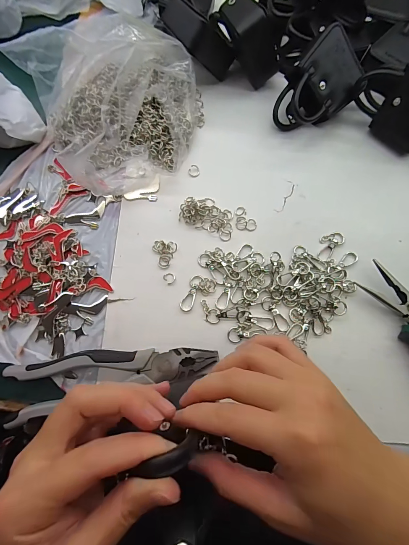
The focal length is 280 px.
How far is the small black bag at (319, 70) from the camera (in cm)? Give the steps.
Edge pixels: (349, 40), (277, 128)
Physical size ≈ 12.7 cm
Apparent size = √((349 − 277)² + (128 − 40)²) = 114 px
Depth = focal length × physical size / apparent size = 280 × 12.7 / 114 = 31.2 cm
